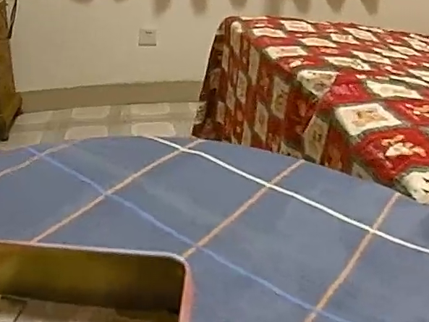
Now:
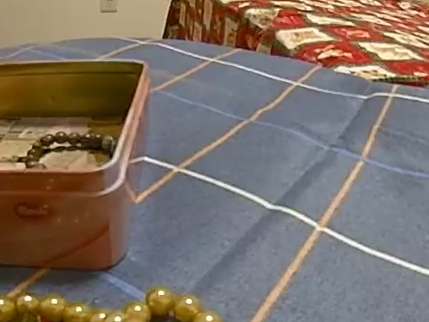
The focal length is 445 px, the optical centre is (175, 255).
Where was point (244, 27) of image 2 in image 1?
[296, 91]
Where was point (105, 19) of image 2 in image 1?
[144, 53]
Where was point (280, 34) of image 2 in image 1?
[340, 112]
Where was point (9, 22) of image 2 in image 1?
[43, 55]
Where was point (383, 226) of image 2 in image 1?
out of view
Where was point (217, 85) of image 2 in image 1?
[275, 236]
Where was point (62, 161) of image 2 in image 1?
out of view
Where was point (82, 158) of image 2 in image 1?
out of view
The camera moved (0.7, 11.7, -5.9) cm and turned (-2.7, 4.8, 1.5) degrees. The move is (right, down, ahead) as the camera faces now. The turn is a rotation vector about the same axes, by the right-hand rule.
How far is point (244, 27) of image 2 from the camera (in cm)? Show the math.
Same point in image 1: (296, 91)
Lens distortion: too large to triangulate
Estimated depth ≈ 74.9 cm
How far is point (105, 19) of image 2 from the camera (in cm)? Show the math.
Same point in image 1: (144, 53)
Lens distortion: too large to triangulate
Estimated depth ≈ 202.4 cm
